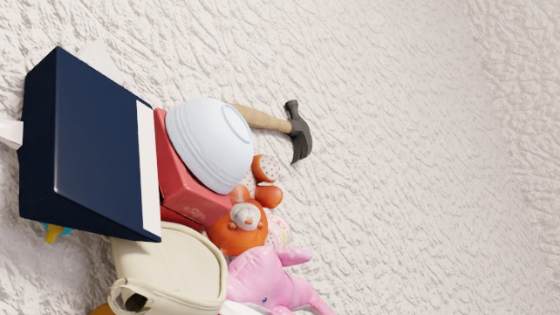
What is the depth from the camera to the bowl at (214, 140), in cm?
115.3
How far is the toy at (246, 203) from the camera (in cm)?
126.5
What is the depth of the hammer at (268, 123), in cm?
147.5
